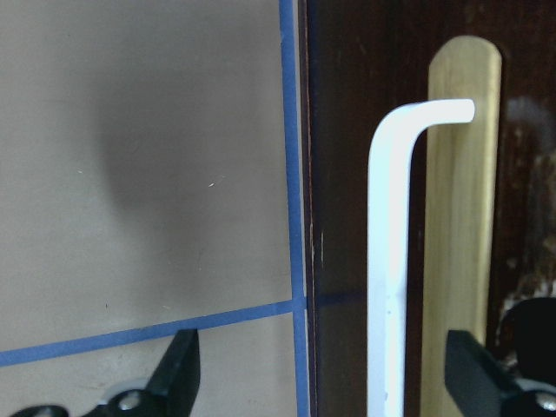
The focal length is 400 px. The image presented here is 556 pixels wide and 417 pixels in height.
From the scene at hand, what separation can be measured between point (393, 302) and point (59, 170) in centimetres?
21.5

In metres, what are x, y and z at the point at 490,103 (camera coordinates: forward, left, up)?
(0.122, -0.064, 0.032)

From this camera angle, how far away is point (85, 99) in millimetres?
245

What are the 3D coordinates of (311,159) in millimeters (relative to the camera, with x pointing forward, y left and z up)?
(279, -21, 33)

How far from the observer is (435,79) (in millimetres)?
143

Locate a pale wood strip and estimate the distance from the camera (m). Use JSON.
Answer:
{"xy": [460, 217], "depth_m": 0.137}

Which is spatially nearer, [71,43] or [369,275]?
[369,275]

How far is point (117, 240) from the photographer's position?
0.262 meters

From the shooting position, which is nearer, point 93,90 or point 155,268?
point 93,90

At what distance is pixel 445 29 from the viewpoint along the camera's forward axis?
0.144 metres

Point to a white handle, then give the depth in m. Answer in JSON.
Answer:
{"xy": [386, 260], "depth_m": 0.129}

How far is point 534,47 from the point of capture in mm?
111

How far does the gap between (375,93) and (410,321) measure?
10.7 centimetres

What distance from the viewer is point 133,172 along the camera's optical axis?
26.0 centimetres

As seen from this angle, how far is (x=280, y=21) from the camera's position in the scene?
10.81 inches

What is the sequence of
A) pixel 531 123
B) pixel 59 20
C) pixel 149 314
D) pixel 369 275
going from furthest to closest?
pixel 149 314 → pixel 59 20 → pixel 369 275 → pixel 531 123

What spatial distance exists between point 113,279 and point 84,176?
69 millimetres

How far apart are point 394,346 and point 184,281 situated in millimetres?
181

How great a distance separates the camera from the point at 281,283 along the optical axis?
11.97 inches
